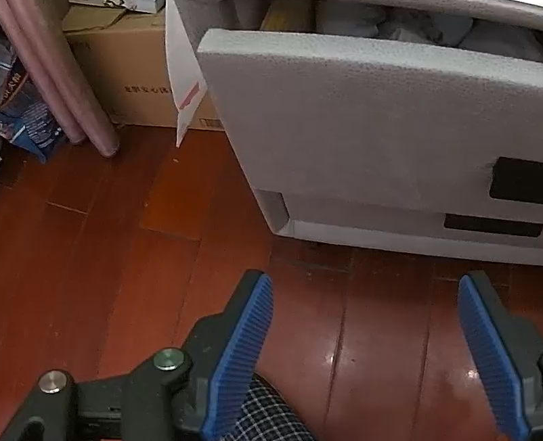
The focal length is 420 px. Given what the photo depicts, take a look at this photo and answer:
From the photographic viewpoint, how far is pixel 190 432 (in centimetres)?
7.0

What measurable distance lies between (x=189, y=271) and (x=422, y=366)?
0.348 m

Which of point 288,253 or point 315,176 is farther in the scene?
point 288,253

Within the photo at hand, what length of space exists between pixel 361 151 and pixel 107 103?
1.901 ft

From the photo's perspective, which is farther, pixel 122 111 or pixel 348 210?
pixel 122 111

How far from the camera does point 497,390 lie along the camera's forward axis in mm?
74

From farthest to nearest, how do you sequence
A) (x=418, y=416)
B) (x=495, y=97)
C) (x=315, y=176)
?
(x=418, y=416) → (x=315, y=176) → (x=495, y=97)

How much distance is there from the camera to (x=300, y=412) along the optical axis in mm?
504

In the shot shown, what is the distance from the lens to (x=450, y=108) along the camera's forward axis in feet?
0.600

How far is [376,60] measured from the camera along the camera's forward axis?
172 mm

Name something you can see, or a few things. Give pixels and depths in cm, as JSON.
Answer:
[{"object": "grey drawer cabinet", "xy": [438, 132], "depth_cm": 20.2}, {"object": "cardboard box", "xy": [126, 78], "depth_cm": 60.2}]

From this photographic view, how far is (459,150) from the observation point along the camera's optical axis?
211 millimetres

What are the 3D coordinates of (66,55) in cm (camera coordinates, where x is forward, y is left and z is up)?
(48.7, 29.1, 20.7)

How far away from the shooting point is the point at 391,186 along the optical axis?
266mm

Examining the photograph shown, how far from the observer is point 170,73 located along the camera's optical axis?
28.3 centimetres

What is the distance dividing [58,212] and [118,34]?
33.8 centimetres

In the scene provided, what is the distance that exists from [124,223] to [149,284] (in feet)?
0.372

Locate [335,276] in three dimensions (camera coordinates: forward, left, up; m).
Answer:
(0.565, -0.086, -0.078)
